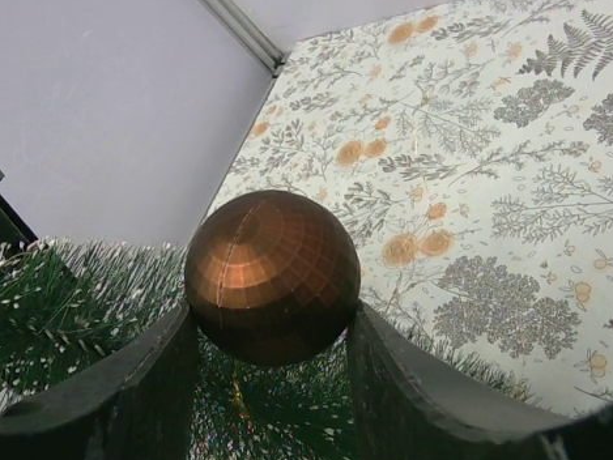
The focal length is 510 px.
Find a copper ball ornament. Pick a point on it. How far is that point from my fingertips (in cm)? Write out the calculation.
Where the fingertips would meet: pixel (269, 318), depth: about 14.9 cm
Copper ball ornament: pixel (272, 275), depth: about 12.1 cm
Ahead = object depth - fingertip depth = 12.1 - 14.9 = -2.8 cm
Right of the fingertips: about 0.1 cm
Down from the fingertips: about -1.4 cm
Straight-line distance = sqrt(ahead^2 + right^2 + down^2) = sqrt((-2.8)^2 + 0.1^2 + (-1.4)^2) = 3.1 cm
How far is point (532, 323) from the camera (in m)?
0.413
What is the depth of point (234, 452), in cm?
17.2
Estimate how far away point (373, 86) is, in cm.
69.9
